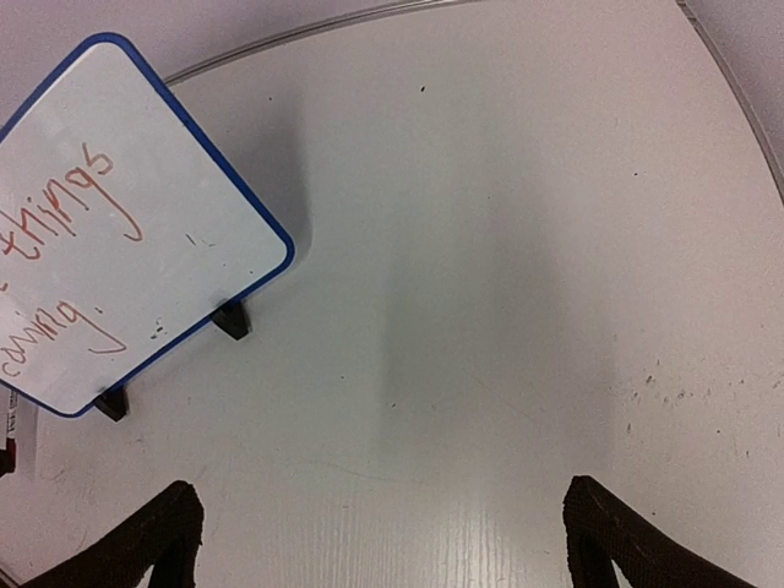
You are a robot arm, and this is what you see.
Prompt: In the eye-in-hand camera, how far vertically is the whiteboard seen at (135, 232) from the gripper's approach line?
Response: up: 1.7cm

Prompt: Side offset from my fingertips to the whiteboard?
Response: left: 16.5cm

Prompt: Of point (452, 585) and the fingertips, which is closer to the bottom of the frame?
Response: point (452, 585)

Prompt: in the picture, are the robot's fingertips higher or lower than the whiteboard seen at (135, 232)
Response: lower

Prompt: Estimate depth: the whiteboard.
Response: 24.5cm

